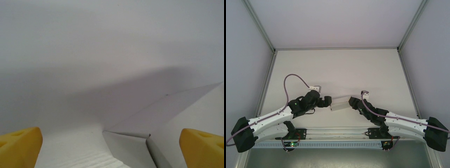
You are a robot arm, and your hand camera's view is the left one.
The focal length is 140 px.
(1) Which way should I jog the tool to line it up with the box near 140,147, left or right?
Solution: Right
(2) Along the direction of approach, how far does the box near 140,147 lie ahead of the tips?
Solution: 0.015m
